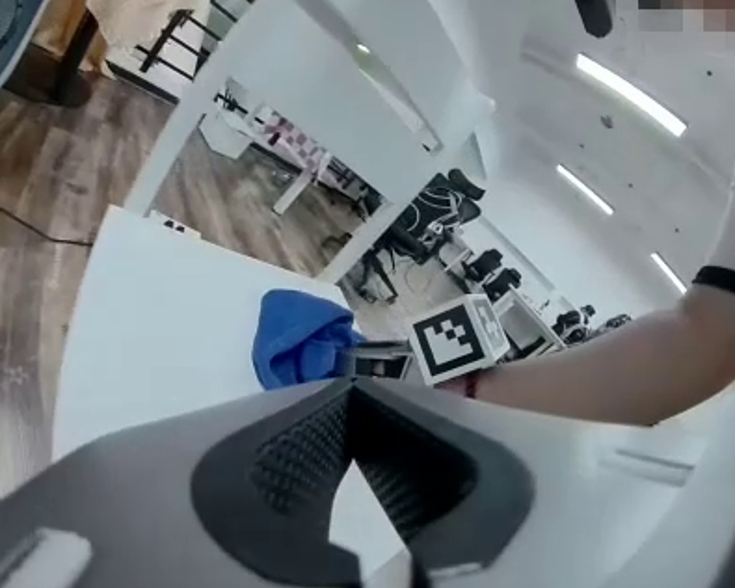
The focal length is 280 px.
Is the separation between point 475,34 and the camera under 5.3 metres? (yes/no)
yes
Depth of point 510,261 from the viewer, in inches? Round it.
219 inches
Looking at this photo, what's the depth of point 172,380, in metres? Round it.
0.20 metres
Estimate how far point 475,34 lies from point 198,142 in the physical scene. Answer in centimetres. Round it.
325 centimetres
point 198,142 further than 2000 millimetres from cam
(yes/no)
no
